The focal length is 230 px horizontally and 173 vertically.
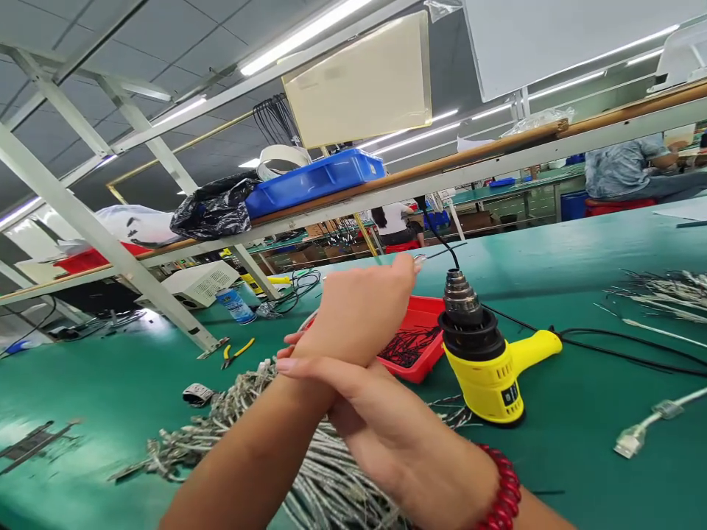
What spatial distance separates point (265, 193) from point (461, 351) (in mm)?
441

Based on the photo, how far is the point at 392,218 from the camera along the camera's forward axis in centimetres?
261.7

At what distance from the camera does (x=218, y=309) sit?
1517mm

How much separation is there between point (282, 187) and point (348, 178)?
0.395 feet

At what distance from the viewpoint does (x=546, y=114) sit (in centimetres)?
40.3

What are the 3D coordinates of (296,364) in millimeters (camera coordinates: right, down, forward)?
(-35, 83, 150)

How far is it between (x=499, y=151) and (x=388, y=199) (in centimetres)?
17.3

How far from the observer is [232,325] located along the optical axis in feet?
4.976

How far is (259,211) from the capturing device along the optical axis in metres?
0.449

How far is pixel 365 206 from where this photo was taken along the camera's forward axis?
39.6cm

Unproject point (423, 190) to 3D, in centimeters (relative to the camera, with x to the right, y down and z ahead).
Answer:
(11.1, -15.7, 35.5)

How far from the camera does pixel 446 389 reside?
1.332 ft

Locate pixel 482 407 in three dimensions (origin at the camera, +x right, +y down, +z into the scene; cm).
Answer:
(17.2, 25.1, 30.0)

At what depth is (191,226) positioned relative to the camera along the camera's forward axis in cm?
44.8

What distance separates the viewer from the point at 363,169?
37.8 cm
